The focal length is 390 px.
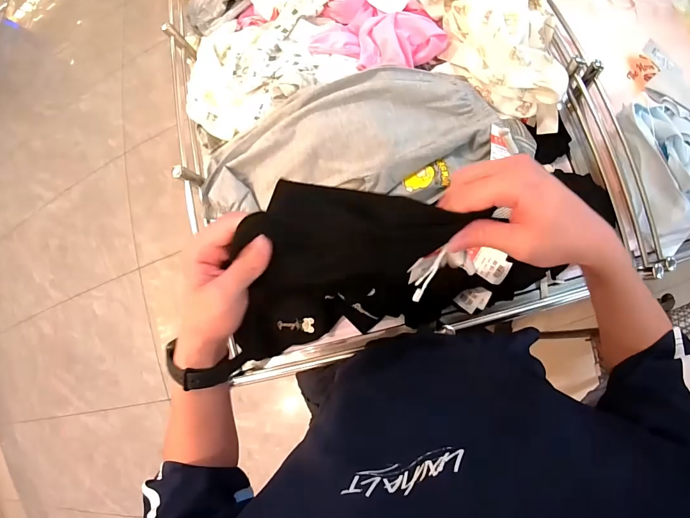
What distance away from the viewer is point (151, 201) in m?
1.659

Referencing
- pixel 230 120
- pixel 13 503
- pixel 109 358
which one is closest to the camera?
pixel 230 120

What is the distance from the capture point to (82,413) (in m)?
1.637

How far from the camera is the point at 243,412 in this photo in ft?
5.142

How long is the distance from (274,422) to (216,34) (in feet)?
4.523

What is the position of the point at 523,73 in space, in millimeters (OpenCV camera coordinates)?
(292, -312, 548)

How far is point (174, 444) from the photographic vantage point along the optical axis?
33.4cm

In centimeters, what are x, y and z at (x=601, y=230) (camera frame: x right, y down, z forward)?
(18.9, -2.5, 24.5)

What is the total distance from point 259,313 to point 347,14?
1.927 ft

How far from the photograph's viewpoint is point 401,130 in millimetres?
585

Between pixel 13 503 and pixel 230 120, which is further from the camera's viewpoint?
pixel 13 503

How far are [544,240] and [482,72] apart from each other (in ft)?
1.518

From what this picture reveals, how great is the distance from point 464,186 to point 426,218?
37 millimetres

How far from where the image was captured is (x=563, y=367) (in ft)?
4.860

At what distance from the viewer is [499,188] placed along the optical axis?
0.839ft

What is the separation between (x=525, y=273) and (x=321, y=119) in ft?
1.308

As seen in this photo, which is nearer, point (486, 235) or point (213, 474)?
point (486, 235)

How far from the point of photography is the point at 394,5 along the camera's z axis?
66.1 centimetres

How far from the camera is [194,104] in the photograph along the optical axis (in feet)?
2.307

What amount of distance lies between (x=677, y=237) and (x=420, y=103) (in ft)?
1.860

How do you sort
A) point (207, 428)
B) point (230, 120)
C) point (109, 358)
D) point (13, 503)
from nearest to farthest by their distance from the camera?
point (207, 428) → point (230, 120) → point (109, 358) → point (13, 503)

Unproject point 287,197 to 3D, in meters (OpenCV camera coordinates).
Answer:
(-0.038, -0.041, 0.260)
